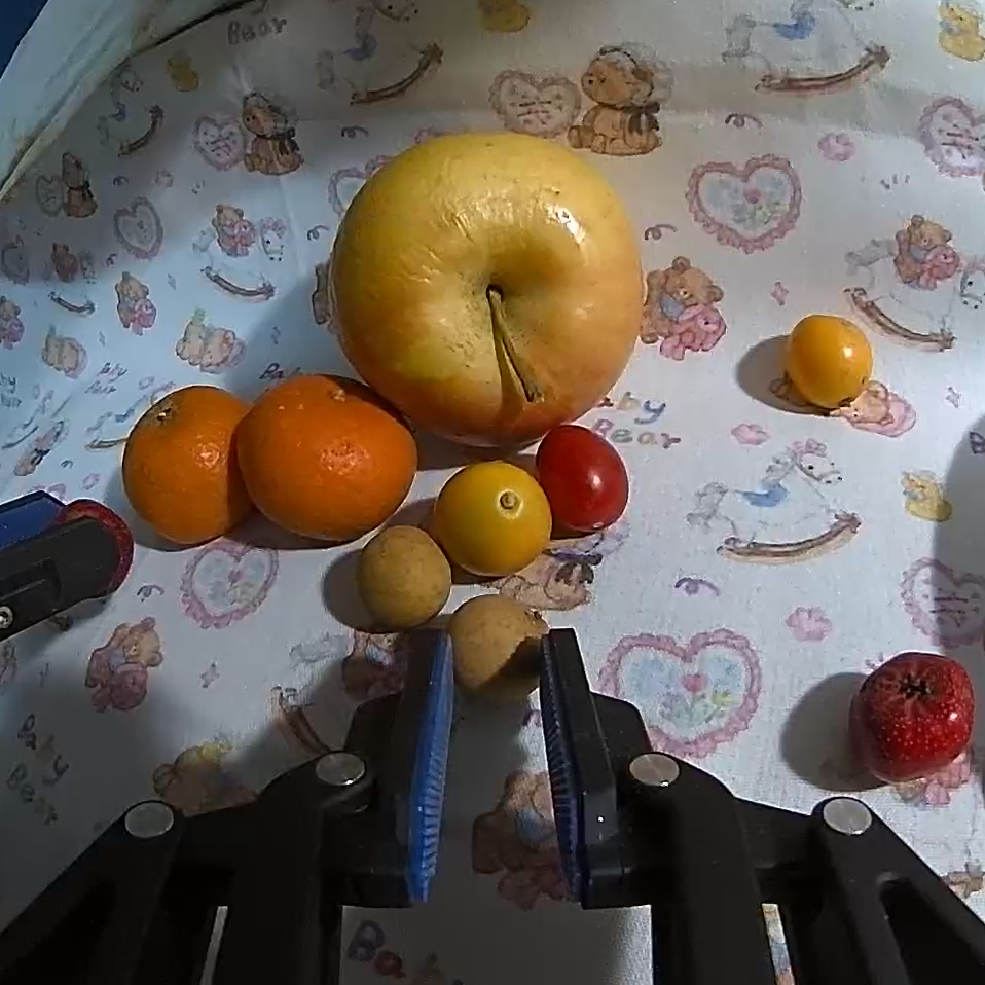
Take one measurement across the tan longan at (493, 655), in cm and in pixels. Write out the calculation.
Real size ≈ 2.2 cm
Opposite edges: (487, 697), (502, 595)
Size in the image = √((502 − 487)² + (697 − 595)²) = 103 px
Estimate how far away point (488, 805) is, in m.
0.12
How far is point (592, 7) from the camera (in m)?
0.14
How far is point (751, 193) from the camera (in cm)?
16.6
